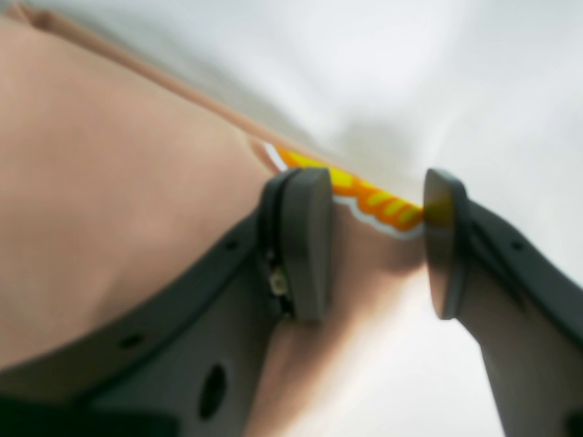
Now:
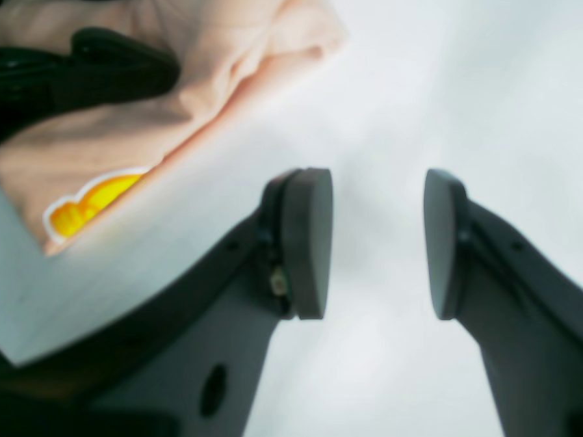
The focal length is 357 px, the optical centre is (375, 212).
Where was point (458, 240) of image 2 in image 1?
on the gripper
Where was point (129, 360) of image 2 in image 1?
on the gripper
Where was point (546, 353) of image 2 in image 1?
on the gripper
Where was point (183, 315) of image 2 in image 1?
on the gripper
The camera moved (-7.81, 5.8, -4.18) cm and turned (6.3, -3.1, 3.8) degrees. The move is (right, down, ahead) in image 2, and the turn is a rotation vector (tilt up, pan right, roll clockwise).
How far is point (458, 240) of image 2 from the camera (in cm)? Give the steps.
Same point in image 1: it moves with the camera, so can't triangulate
Depth: about 8.4 cm
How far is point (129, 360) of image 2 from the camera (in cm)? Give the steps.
Same point in image 1: it moves with the camera, so can't triangulate
Depth: about 5.0 cm
